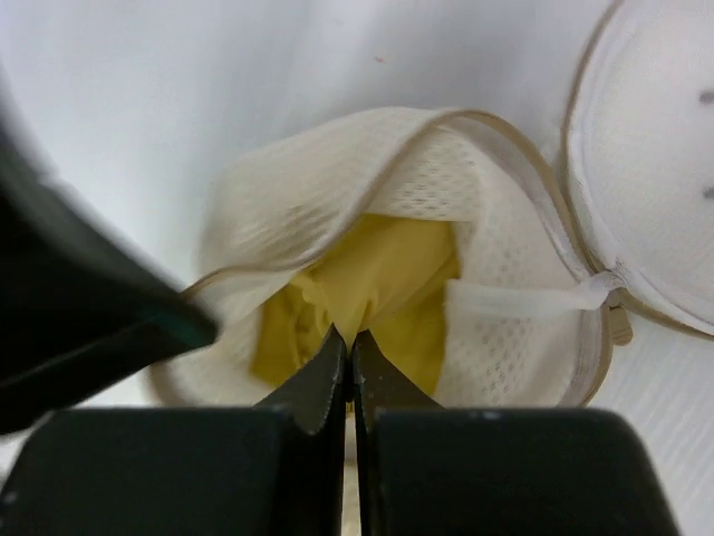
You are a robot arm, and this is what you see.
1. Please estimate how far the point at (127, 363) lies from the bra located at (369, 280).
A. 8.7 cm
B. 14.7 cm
A.
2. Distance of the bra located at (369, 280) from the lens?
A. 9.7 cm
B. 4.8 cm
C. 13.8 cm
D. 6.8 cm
C.
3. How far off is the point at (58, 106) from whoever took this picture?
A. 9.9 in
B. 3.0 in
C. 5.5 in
A.
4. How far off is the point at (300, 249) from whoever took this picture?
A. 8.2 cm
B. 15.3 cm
B.
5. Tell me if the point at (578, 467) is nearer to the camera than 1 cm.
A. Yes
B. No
B.
